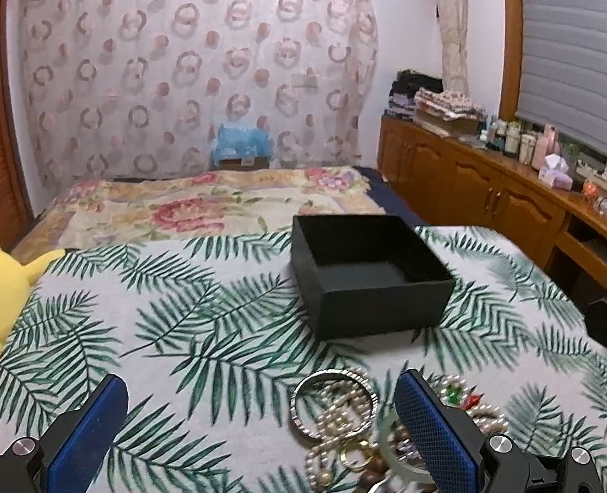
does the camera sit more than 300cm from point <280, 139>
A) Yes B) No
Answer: B)
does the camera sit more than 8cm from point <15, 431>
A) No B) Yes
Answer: B)
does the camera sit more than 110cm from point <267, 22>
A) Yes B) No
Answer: A)
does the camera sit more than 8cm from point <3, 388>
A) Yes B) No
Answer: A)
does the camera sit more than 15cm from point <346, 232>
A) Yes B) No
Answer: A)
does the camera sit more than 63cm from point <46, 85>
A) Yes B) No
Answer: A)
